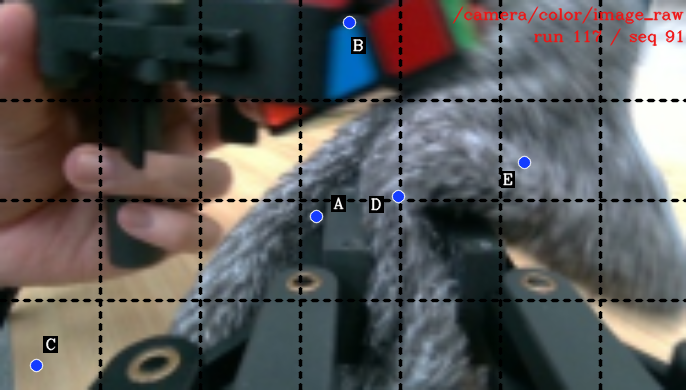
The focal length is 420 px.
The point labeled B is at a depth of 0.096 m.
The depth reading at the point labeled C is 0.250 m.
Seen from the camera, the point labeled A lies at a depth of 0.095 m.
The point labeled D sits 0.077 m from the camera.
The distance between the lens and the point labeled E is 0.100 m.
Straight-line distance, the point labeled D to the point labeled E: 0.042 m.
